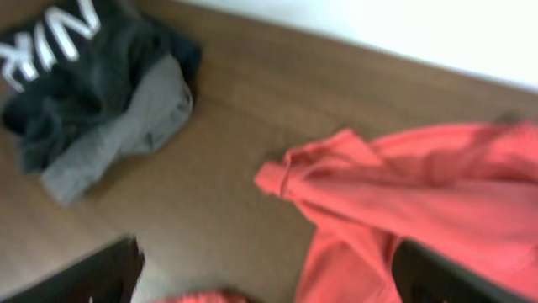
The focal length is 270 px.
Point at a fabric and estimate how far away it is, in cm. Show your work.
Location: (137, 133)
Edge pixels: (58, 201), (183, 80)
Size in pixels = √((183 − 58)² + (201 − 80)²) = 174 px
True size ≈ 24.9 cm
Distance from the camera = focal length × true size / size in pixels = 270 × 24.9 / 174 = 38.6 cm
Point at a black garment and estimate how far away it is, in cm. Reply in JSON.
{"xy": [77, 95], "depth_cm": 35.1}
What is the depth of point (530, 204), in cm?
21.1
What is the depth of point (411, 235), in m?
0.237
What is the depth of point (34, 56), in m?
0.375
